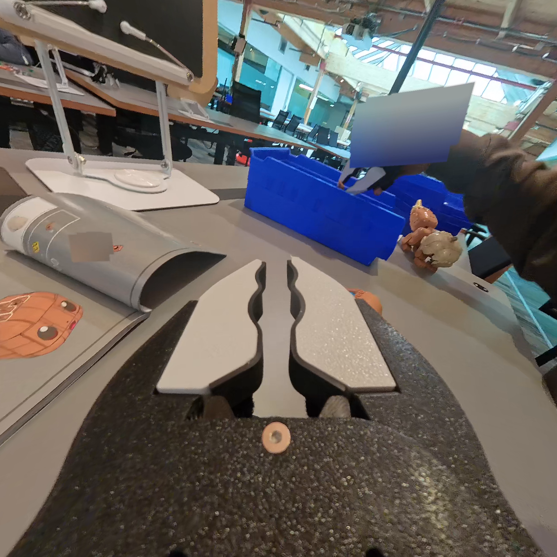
Which one is deeper in the image, the blue bin seen at (319, 211) or pixel (66, 117)?

pixel (66, 117)

Which one is closer up, pixel (455, 11) or the white lamp stand seen at (120, 180)?

the white lamp stand seen at (120, 180)

Range to the grey table seen at (241, 229)?

38cm

Tell me which of pixel (450, 251) and pixel (130, 144) sits nearer to the lens.

pixel (450, 251)

Tell me which of pixel (457, 387) and pixel (265, 171) is more distant from the lens.

pixel (265, 171)

what depth is pixel (179, 190) at

41cm

